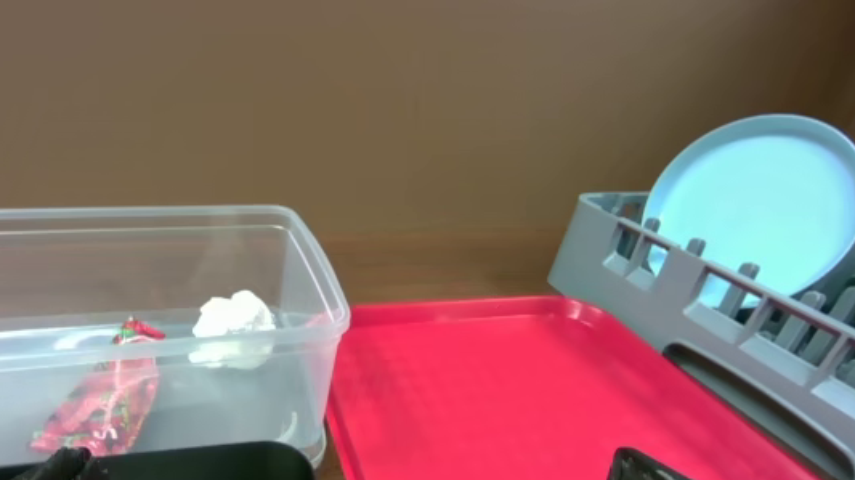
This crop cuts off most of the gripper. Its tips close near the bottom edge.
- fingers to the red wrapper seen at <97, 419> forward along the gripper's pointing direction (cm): 12.9
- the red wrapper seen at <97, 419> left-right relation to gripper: left
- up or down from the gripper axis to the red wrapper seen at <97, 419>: down
